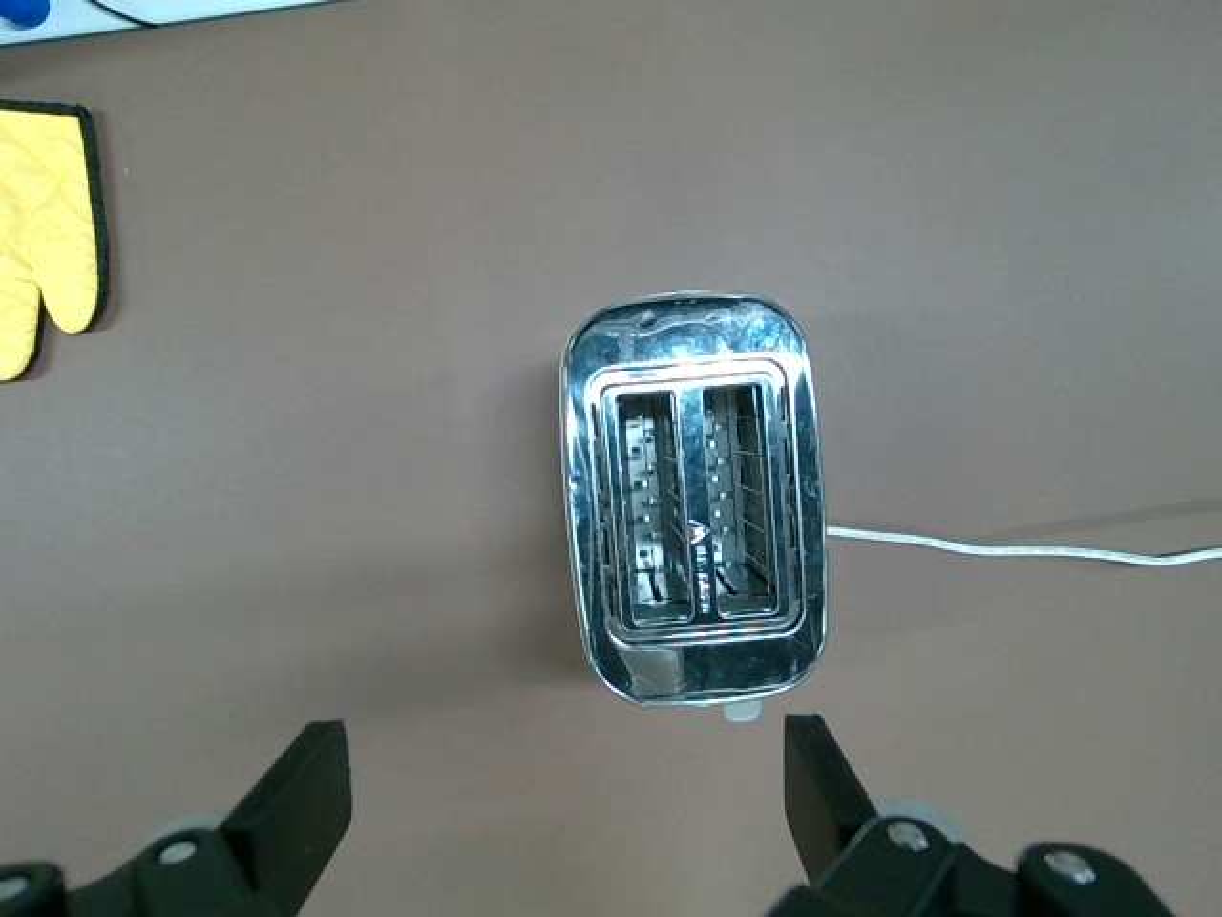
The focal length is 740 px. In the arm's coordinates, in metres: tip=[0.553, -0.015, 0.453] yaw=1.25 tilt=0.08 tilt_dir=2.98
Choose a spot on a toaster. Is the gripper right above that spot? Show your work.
Toaster: pixel (697, 497)
Spot straight below the gripper: (599, 548)
Gap right in the image ≈ 0.059 m
Gap up in the image ≈ 0.029 m
Image right, in the arm's axes = (cos(yaw), sin(yaw)) = (cos(1.25), sin(1.25)) = (0.315, 0.949)
Image up, in the arm's axes = (-sin(yaw), cos(yaw)) = (-0.949, 0.315)
Move = gap right × image right + gap up × image up = 0.059 × (0.315, 0.949) + 0.029 × (-0.949, 0.315) = (-0.009, 0.065) m
New position = tip + move = (0.553, -0.015) + (-0.009, 0.065) = (0.544, 0.050) m
Distance to move = √((-0.009)² + 0.065²) = 0.066 m
Lined up (within 0.02 m)? 0.066 ≥ 0.02, so no
